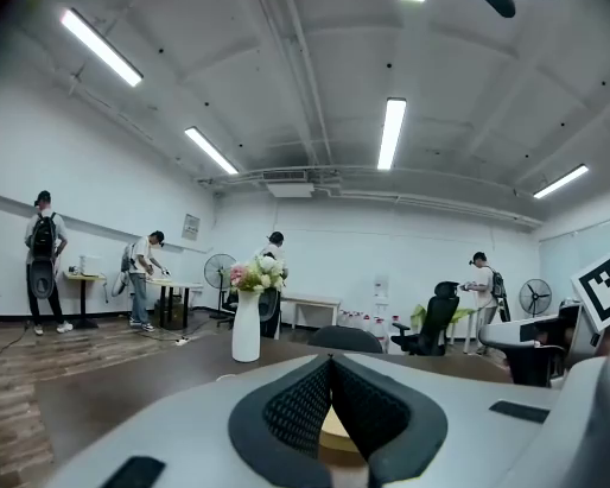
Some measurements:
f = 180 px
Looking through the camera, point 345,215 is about 357 cm away.
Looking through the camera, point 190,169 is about 326 cm away.
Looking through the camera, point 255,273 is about 52 cm away.
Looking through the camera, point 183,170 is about 326 cm away.
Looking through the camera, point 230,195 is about 436 cm away.
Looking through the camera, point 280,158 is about 344 cm away.
